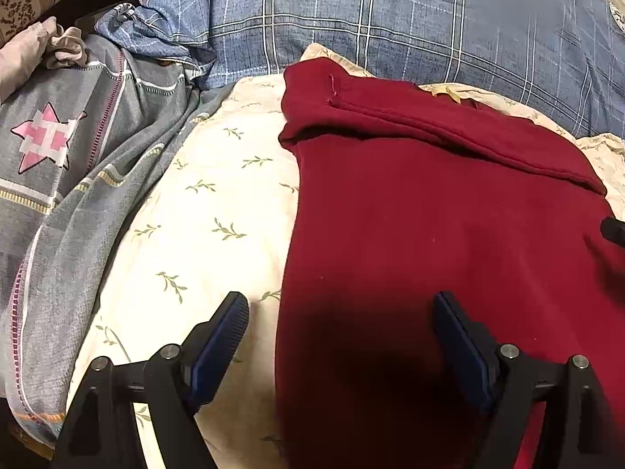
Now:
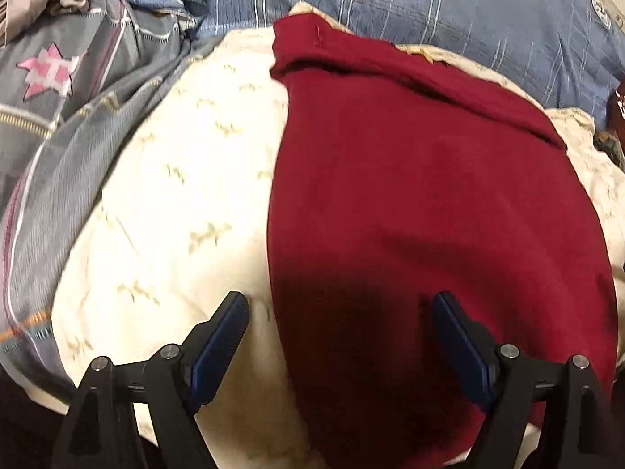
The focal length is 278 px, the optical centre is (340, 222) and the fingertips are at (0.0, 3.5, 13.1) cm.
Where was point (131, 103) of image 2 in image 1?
[131, 176]
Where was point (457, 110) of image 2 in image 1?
[493, 168]
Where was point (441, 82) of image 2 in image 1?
[472, 135]
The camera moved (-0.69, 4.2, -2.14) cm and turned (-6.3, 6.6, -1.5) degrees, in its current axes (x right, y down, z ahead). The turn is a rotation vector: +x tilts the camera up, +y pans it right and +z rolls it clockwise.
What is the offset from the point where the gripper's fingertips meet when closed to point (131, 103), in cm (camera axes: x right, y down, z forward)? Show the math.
In image 1: (131, 176)
Lens distortion: too large to triangulate
Estimated depth ~ 16.9 cm
Right of the camera ~ -17.7 cm
Down from the camera ~ -10.1 cm
From the fingertips = (right, down, depth) - fingertips = (-17.7, -10.1, 16.9) - (0.0, 3.5, 13.1) = (-17.7, -13.6, 3.8) cm
Is that point where the fingertips would close? no
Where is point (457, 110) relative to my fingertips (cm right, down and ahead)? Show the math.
In image 1: (493, 168)
Lens distortion: too large to triangulate
Estimated depth ~ 23.9 cm
Right of the camera ~ 11.5 cm
Down from the camera ~ -11.0 cm
From the fingertips = (right, down, depth) - fingertips = (11.5, -11.0, 23.9) - (0.0, 3.5, 13.1) = (11.5, -14.5, 10.8) cm
Is that point where the fingertips would close? no
